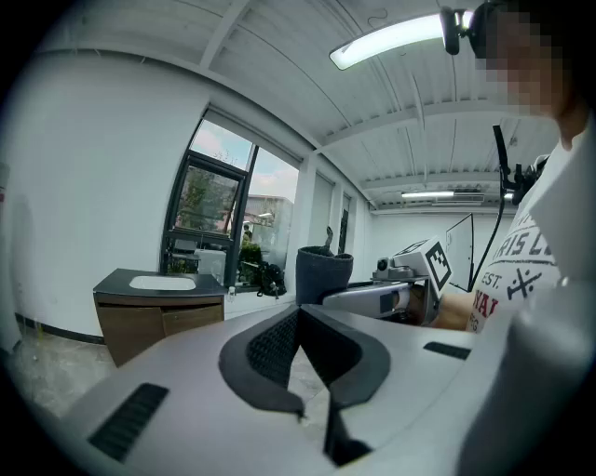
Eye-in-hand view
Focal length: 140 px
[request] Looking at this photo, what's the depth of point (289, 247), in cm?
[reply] 219 centimeters.
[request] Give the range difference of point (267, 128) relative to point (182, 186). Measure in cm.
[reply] About 42 centimeters further away.
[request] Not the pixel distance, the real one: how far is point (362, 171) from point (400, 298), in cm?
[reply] That's roughly 346 centimeters.
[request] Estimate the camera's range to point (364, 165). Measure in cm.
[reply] Close to 268 centimeters.
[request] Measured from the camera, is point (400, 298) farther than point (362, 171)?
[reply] No.
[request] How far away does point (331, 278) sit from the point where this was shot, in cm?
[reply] 14 centimeters from the camera.
